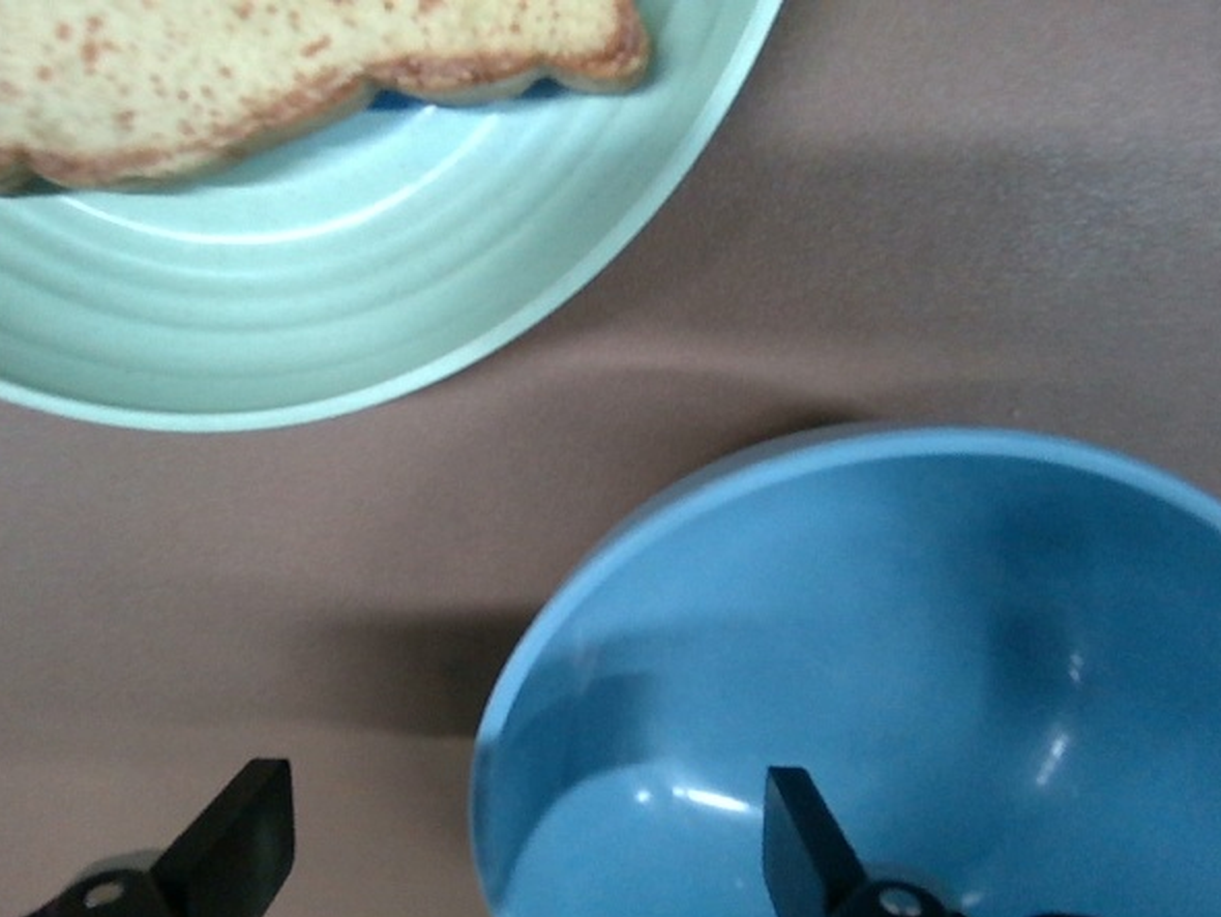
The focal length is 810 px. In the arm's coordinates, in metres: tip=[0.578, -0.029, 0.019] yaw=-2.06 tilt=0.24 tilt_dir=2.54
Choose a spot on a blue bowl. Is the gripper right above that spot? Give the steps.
Blue bowl: at (975, 626)
Spot straight below the gripper: (529, 809)
Error right in the image ≈ 0.091 m
Error up in the image ≈ 0.036 m
Image right, in the arm's axes = (cos(yaw), sin(yaw)) = (cos(-2.06), sin(-2.06)) = (-0.470, -0.883)
Image up, in the arm's axes = (-sin(yaw), cos(yaw)) = (0.883, -0.470)
Move = error right * image right + error up * image up = 0.091 * (-0.470, -0.883) + 0.036 * (0.883, -0.470) = (-0.011, -0.097) m
Goal = tip + move = (0.578, -0.029) + (-0.011, -0.097) = (0.567, -0.126) m
Length of the move = sqrt((-0.011)^2 + (-0.097)^2) = 0.098 m
Lined up (within 0.02 m)? 0.098 >= 0.02, so no
